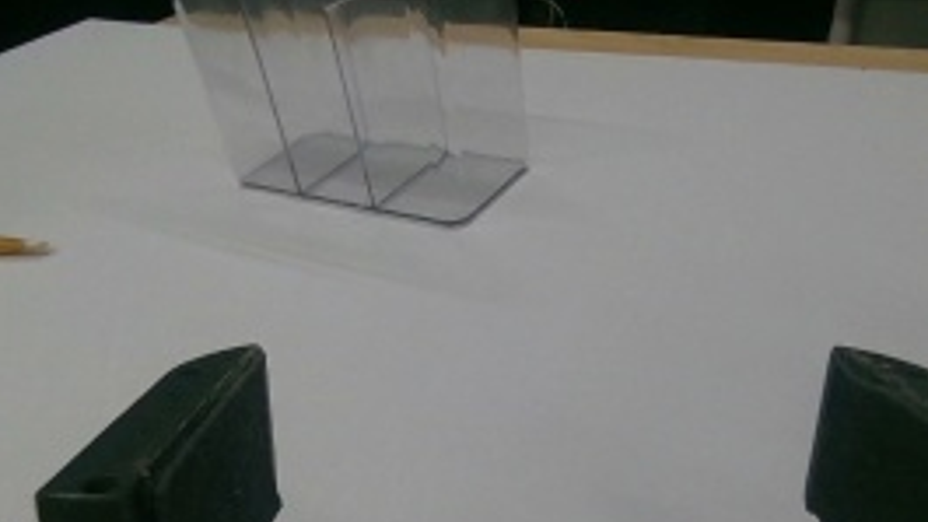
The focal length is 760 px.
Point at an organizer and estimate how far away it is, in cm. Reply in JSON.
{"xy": [355, 50], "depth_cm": 26.4}
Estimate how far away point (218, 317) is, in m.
0.270
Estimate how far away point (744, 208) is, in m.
0.281
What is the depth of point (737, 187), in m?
0.294
